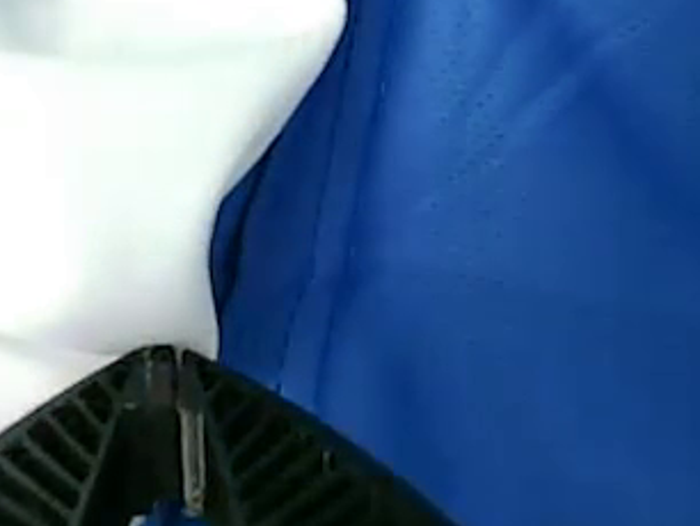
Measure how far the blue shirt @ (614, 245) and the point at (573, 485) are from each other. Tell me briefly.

The segment joining the blue shirt @ (614, 245) and the point at (573, 485) has a length of 3.4cm.

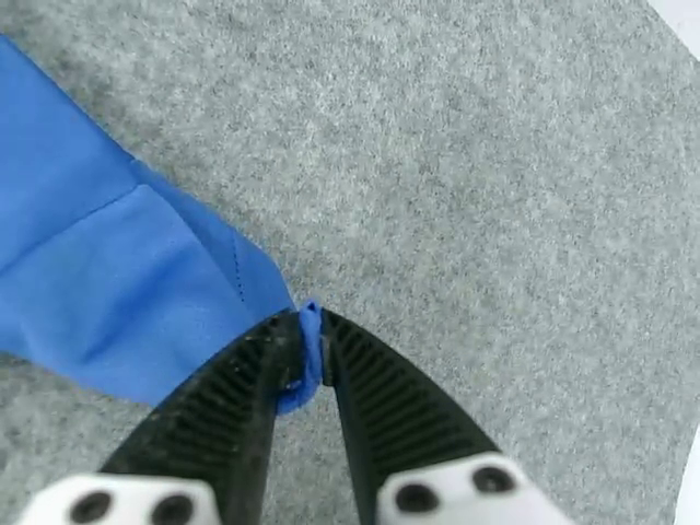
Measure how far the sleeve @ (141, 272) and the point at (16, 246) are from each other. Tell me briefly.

The segment joining the sleeve @ (141, 272) and the point at (16, 246) has a length of 3.5cm.

